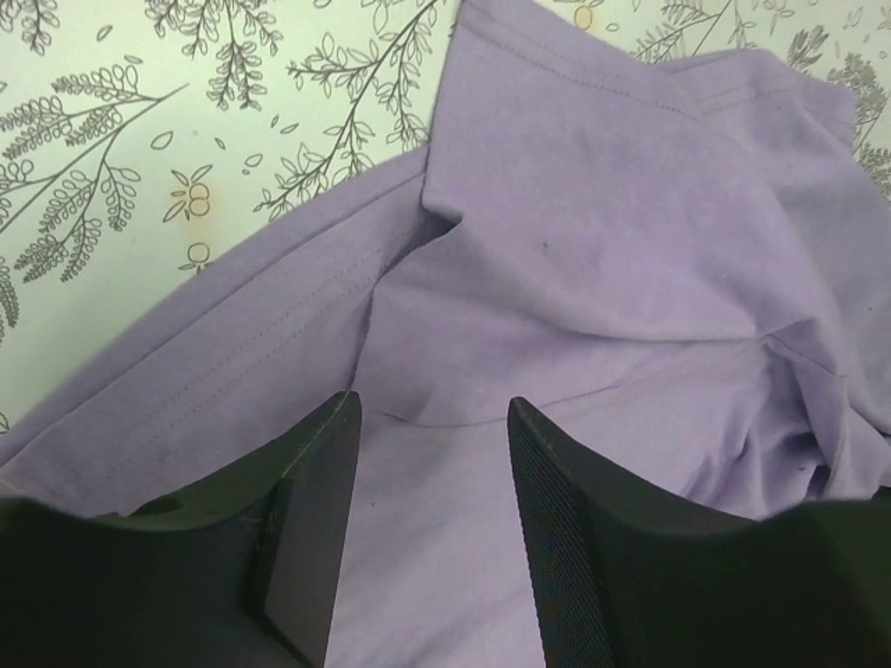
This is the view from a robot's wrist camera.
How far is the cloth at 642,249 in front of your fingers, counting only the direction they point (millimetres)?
92
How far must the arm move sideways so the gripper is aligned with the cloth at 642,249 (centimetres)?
right 8.7
